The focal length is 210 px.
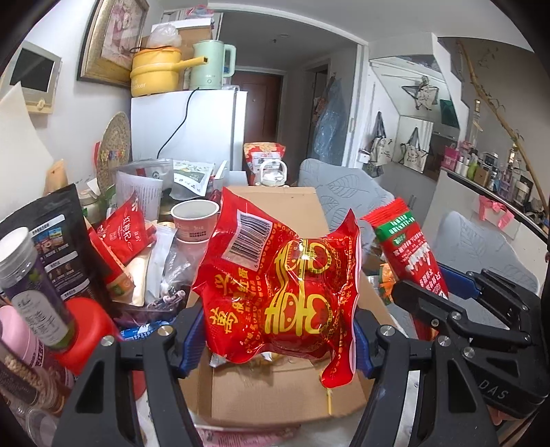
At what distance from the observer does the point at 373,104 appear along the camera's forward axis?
154.4 cm

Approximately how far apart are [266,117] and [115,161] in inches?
137.75

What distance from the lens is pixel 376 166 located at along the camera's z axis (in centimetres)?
184.5

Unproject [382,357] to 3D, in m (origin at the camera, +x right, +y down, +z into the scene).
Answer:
(0.040, 0.046, 0.061)

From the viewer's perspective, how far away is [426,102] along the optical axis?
63.14 inches

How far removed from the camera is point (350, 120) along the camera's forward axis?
5.290ft

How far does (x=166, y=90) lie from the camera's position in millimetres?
634

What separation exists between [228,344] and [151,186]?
16.48 inches

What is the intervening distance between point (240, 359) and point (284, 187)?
47.5 cm

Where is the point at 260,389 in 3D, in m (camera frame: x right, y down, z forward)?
(-0.021, 0.229, 0.248)

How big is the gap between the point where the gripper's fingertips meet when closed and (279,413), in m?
0.234

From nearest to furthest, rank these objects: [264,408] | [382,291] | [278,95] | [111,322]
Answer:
[111,322]
[264,408]
[382,291]
[278,95]

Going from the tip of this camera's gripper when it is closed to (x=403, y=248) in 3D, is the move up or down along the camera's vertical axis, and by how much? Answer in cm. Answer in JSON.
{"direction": "up", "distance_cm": 2.5}

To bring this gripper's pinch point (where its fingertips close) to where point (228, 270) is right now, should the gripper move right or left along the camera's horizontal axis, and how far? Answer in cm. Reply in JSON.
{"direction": "left", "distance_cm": 2.2}

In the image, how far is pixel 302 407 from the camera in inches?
8.80

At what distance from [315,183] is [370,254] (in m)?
0.995

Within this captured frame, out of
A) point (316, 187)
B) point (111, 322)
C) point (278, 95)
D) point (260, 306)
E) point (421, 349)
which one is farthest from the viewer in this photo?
point (278, 95)

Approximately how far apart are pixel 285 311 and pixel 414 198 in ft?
7.341

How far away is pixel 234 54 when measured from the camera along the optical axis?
69.8 centimetres

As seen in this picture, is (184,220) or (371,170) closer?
(184,220)

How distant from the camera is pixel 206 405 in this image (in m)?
0.185

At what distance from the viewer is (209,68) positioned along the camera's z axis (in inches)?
25.53

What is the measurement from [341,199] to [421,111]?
217.9cm

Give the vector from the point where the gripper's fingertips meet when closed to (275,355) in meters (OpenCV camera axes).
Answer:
(0.003, 0.153, 0.156)

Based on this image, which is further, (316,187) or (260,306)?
(316,187)

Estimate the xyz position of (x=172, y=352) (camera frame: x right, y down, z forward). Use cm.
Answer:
(-3.9, 4.6, 6.5)

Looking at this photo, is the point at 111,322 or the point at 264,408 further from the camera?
the point at 264,408
